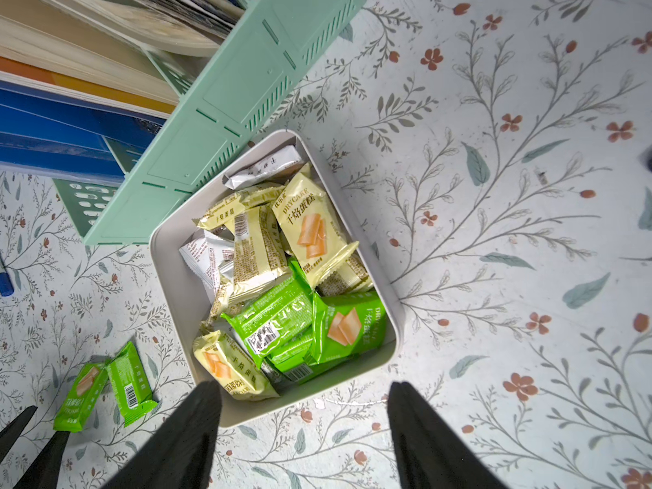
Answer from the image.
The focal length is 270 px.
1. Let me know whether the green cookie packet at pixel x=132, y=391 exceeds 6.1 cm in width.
no
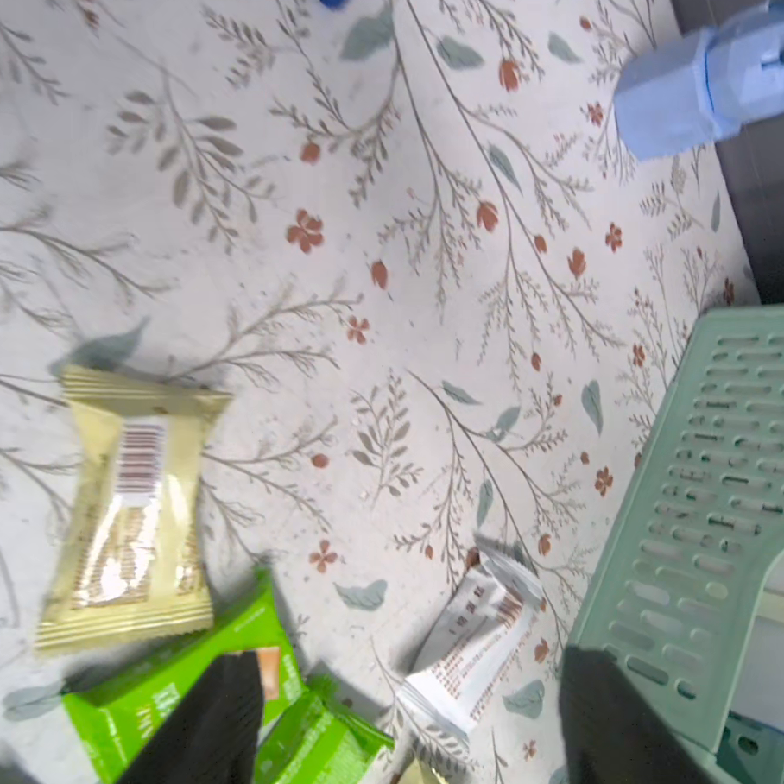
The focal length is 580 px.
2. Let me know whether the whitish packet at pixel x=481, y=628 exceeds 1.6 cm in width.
yes
